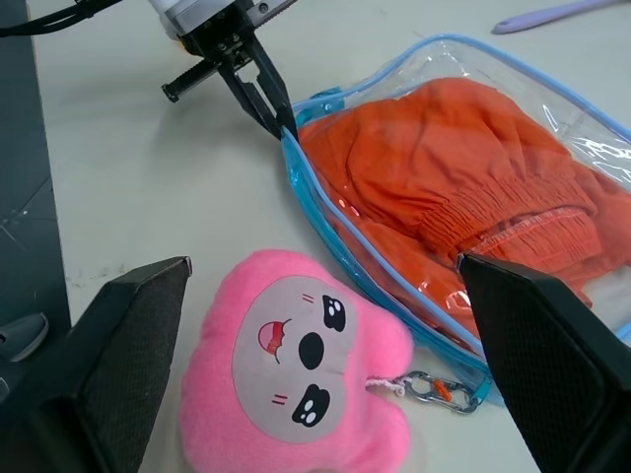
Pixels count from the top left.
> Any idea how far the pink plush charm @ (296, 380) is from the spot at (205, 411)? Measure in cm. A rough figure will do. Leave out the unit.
4
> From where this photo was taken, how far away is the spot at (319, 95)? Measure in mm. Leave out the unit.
320
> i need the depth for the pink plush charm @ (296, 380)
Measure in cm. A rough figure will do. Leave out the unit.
15
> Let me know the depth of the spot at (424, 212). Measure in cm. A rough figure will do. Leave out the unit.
23
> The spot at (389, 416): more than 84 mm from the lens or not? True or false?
true
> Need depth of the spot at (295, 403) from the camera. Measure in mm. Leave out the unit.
150
